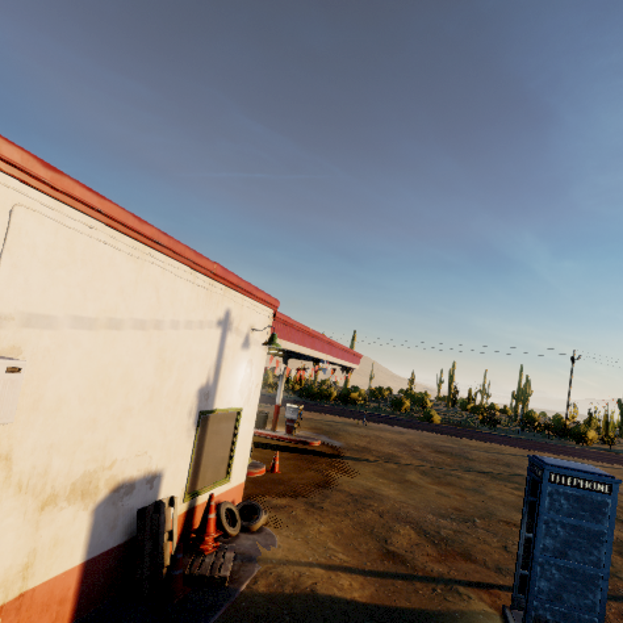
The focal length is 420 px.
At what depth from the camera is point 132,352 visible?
5.53 meters

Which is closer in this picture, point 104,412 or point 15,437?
point 15,437

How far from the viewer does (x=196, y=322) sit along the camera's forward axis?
272 inches

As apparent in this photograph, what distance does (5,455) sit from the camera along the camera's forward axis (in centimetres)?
399

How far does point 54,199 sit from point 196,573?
5.65 metres

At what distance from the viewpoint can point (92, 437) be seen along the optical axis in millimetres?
5000

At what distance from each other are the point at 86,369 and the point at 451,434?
28.7 m

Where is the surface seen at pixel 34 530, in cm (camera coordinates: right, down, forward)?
(-291, 233, 435)

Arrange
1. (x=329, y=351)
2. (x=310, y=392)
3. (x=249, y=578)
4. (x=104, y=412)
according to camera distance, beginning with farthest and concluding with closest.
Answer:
(x=310, y=392) > (x=329, y=351) > (x=249, y=578) > (x=104, y=412)

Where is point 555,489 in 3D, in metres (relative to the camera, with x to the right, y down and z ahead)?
(3.59, 2.65, 5.92)

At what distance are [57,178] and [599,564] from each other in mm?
8239

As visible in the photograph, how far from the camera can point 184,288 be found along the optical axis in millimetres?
6507

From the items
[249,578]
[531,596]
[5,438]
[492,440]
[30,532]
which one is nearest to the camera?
[5,438]

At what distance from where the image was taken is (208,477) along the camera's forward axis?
793 centimetres

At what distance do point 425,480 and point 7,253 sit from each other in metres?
15.6

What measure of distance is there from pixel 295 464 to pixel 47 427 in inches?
474

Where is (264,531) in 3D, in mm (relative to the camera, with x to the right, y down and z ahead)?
(-993, 4741, 8676)

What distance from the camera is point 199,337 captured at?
703 centimetres

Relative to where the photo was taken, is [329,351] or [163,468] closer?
[163,468]

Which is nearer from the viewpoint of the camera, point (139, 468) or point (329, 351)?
point (139, 468)

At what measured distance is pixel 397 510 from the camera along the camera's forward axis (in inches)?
453

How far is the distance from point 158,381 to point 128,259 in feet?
6.05

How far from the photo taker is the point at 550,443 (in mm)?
33281
